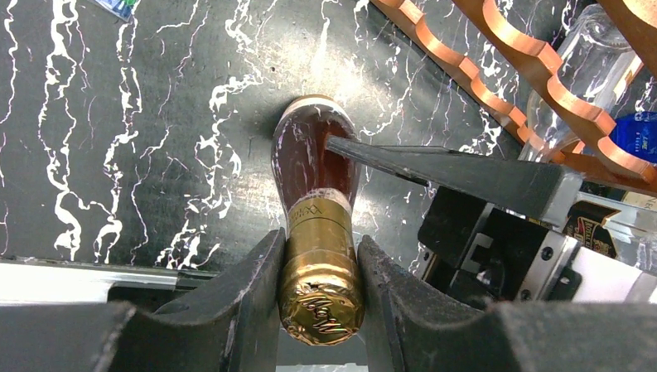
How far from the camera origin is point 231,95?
1.277ft

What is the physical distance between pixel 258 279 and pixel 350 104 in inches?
13.98

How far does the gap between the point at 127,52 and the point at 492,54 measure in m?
0.43

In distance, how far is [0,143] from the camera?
0.34 meters

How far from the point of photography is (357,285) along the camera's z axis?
11.8 centimetres

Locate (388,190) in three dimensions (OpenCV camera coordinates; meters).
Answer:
(0.078, 0.006, 0.469)

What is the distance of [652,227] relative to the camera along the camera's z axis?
353mm

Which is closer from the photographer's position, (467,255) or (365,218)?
(467,255)

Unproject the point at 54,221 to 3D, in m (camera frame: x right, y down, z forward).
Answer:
(-0.290, 0.038, 0.372)

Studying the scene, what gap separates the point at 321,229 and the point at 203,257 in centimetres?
32.9

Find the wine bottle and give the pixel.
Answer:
[314, 158]

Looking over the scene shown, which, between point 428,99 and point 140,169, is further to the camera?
point 428,99

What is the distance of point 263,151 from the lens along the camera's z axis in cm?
41.3

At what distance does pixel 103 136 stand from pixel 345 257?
346 mm

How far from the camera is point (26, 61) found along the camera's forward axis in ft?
1.09

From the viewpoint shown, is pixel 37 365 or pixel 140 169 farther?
pixel 140 169

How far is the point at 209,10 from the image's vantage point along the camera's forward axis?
36.3cm

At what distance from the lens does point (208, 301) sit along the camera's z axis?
0.08 metres
